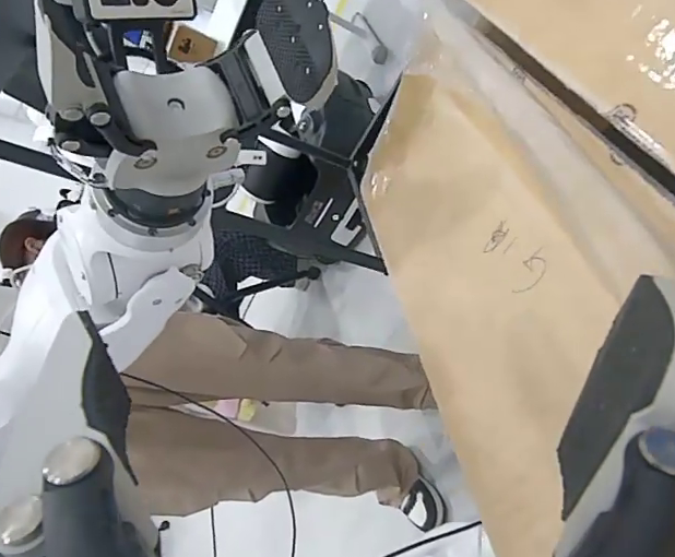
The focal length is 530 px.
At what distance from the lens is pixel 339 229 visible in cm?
144.1

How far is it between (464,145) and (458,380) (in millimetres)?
107

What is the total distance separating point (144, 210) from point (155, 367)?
61.8cm

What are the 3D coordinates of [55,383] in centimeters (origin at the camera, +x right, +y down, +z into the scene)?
(-5.0, 1.9, 9.6)

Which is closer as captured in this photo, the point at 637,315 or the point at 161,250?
the point at 637,315

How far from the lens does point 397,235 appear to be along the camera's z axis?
0.275 m

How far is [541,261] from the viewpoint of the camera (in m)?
0.186

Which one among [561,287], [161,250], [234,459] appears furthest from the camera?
[234,459]

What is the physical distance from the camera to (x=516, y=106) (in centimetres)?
20.8

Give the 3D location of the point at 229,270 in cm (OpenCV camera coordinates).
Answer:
(-32.6, -1.8, 158.5)

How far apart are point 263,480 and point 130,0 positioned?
883 mm

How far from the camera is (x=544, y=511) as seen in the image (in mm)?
165

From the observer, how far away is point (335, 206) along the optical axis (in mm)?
1403

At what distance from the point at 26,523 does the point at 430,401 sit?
1.155 m

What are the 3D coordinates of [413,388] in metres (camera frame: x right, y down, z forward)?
(0.156, 0.243, 1.158)

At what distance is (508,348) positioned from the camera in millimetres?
192

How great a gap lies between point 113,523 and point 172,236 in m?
0.303

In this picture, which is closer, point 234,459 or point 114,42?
point 114,42

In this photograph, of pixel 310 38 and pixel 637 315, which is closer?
pixel 637 315

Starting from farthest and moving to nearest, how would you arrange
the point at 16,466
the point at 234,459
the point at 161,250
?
the point at 234,459 > the point at 161,250 > the point at 16,466

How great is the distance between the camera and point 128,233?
34.8cm

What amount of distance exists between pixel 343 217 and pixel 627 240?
1.271 metres

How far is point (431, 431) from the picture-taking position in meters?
1.211
